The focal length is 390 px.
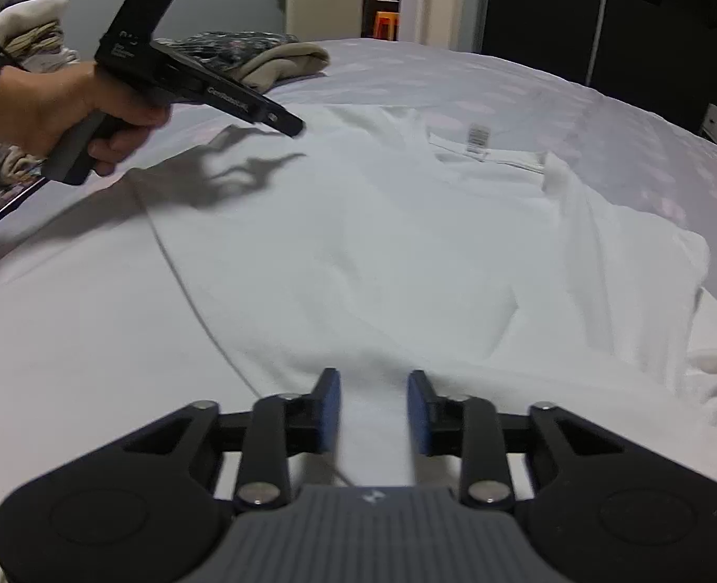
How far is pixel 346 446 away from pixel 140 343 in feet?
0.40

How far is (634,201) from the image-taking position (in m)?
0.38

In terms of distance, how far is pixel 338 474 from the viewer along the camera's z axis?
0.476ft

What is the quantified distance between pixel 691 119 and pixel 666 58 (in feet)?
1.19

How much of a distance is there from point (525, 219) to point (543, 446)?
0.27 m

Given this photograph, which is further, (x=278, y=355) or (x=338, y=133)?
(x=338, y=133)

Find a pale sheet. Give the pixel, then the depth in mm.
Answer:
[94, 326], 192 mm

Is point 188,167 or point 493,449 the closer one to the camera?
point 493,449

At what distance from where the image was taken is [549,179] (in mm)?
345

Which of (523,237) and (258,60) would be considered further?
(258,60)

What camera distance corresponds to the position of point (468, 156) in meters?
0.40

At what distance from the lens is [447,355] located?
19.0 cm

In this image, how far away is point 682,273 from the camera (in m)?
0.22

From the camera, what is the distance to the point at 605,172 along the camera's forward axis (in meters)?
0.43

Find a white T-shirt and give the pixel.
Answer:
(382, 226)

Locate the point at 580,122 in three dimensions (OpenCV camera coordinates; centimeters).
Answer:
(43.6, -33.4, 63.6)

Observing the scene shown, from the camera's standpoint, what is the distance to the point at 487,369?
0.553 ft

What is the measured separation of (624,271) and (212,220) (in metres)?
0.31

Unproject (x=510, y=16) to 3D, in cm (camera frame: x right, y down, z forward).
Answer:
(87.8, -162.0, 177.8)
